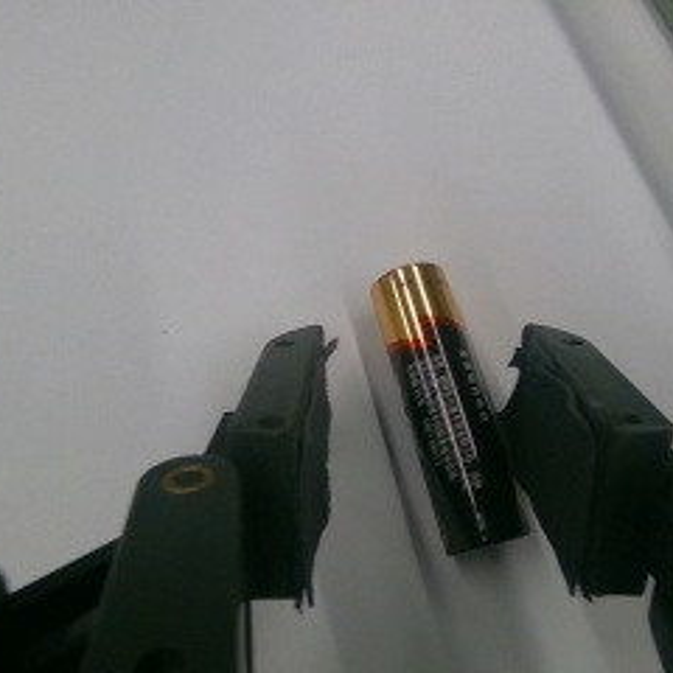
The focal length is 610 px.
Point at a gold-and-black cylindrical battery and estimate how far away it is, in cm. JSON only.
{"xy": [444, 396], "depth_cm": 10.1}
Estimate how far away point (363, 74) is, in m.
0.143
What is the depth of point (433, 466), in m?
0.101
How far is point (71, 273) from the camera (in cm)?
12.3
